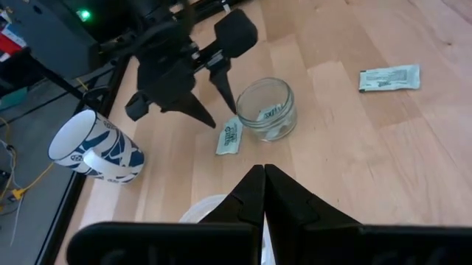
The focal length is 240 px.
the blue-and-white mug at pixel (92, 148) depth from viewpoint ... 30.8 cm
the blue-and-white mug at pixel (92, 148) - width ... 7.7 cm
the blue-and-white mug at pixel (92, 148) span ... 12.6 cm
